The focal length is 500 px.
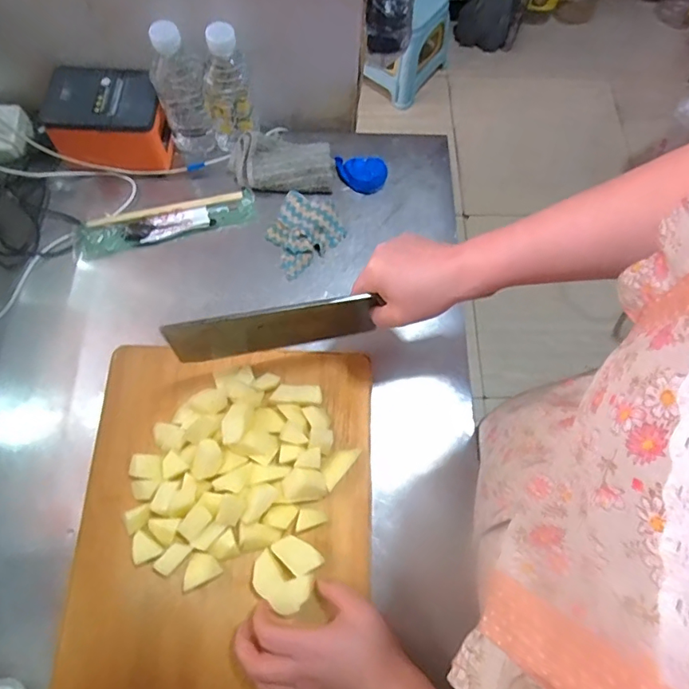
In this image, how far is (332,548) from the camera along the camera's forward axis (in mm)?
516

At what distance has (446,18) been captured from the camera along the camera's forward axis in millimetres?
1611

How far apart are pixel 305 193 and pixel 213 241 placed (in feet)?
0.453

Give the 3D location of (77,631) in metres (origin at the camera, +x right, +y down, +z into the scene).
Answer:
(-0.256, 0.276, 0.482)

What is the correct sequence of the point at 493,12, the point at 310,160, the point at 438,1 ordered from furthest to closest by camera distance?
the point at 493,12 → the point at 438,1 → the point at 310,160

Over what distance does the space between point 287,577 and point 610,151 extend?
1721 mm

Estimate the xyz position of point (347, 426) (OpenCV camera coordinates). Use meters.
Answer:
(0.003, 0.089, 0.549)

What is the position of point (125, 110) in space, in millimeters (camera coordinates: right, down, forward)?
(-265, -284, 608)

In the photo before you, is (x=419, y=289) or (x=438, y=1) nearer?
(x=419, y=289)

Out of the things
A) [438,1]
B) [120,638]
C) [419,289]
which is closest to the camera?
[419,289]

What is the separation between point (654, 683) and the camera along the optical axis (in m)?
0.173

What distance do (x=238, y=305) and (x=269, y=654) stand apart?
0.369 m

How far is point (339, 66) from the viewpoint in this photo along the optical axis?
2.120 feet

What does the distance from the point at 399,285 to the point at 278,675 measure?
1.133 feet

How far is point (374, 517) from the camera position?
543mm

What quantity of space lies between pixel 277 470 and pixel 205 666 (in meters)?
0.192

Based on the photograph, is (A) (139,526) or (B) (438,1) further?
(B) (438,1)

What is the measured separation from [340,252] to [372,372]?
0.553 feet

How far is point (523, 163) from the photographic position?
1.709 metres

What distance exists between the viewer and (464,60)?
1.722 metres

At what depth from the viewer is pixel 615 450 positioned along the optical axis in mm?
219

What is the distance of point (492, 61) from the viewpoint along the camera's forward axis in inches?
69.33

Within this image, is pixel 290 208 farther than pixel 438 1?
No
